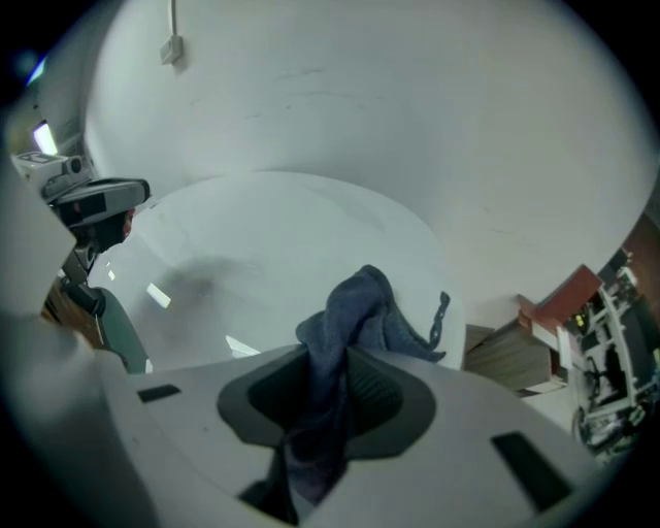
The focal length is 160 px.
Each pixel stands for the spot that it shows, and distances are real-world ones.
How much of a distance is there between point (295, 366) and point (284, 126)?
1.715ft

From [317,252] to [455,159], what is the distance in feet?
1.346

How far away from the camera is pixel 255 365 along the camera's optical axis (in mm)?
66

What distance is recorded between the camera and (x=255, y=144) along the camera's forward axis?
0.387 m

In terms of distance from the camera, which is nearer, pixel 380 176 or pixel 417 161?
pixel 417 161

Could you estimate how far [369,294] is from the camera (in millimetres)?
125

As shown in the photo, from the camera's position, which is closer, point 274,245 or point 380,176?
point 274,245

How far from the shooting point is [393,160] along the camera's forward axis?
336 millimetres

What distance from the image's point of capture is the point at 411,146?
298 millimetres

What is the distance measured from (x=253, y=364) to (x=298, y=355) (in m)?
0.028

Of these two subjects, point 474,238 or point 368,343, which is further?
point 474,238

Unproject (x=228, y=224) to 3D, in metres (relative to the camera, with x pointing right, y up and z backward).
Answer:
(-0.191, 0.077, -0.249)

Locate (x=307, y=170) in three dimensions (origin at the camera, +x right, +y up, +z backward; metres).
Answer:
(-0.074, 0.285, -0.419)

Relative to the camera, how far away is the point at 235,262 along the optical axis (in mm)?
190

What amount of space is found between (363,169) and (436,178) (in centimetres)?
19.6

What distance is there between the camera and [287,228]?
0.749 feet

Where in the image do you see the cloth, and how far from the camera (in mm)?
[356, 309], 117 mm

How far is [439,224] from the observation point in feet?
1.359
